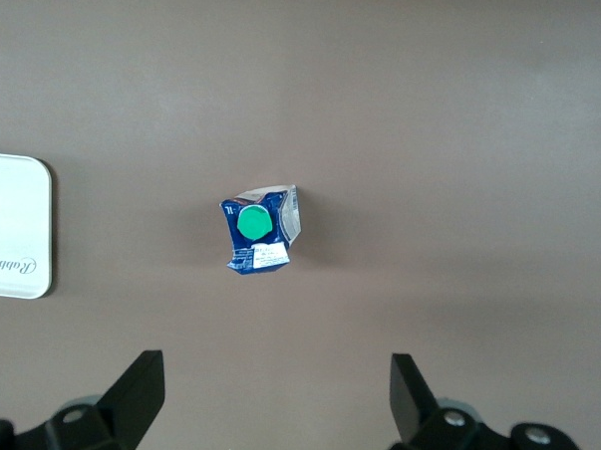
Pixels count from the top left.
Tell me how far into the scene point (x=236, y=41) sits, measured from the camera.
(A) 0.539 m
(B) 2.469 m
(C) 5.283 m
(D) 1.153 m
(A)
Find the depth of point (x=291, y=166).
(A) 0.561 m
(B) 5.756 m
(C) 2.649 m
(D) 1.219 m
(A)
Distance between point (x=236, y=41) and point (x=255, y=422) please
(A) 1.080 m
(B) 0.173 m
(C) 0.319 m
(D) 0.587 m
(D)
How far does the camera sit from point (x=82, y=44)?
(A) 0.365 m
(B) 1.259 m
(C) 0.833 m
(D) 0.552 m
(D)
